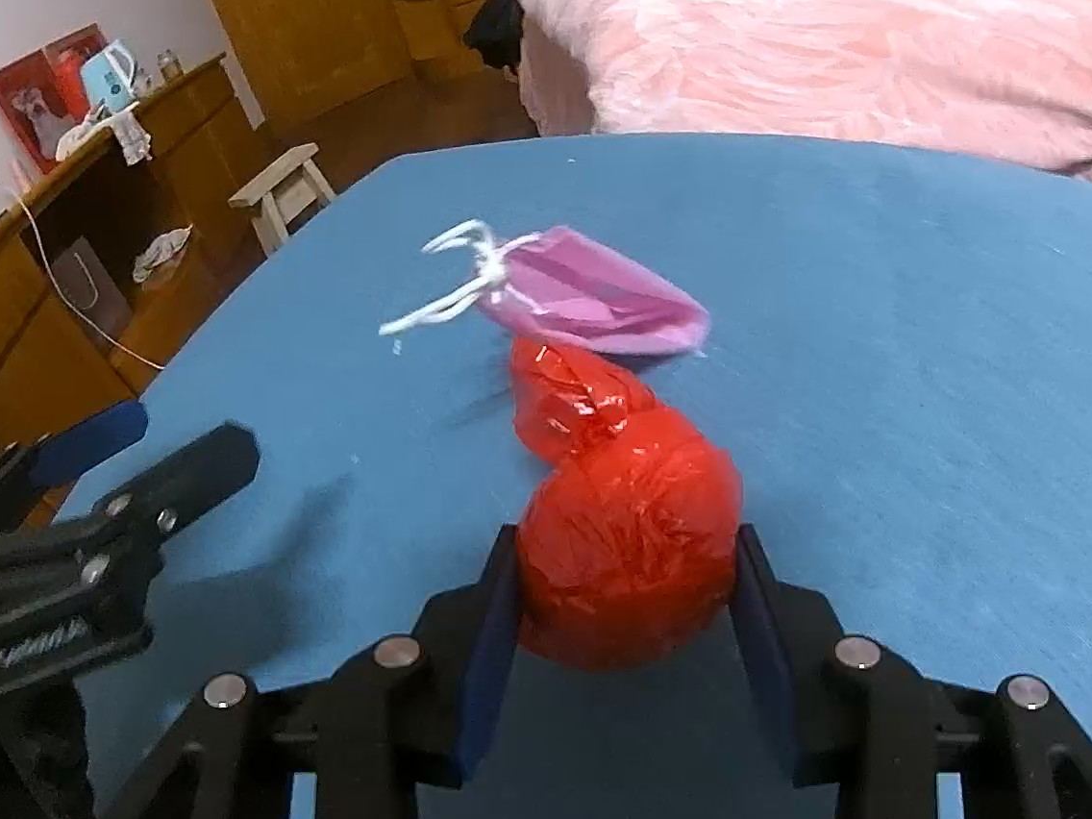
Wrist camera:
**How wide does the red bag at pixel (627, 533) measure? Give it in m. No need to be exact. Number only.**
0.04

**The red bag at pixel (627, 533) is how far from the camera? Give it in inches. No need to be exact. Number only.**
4

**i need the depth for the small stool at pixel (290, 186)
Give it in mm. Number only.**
1491

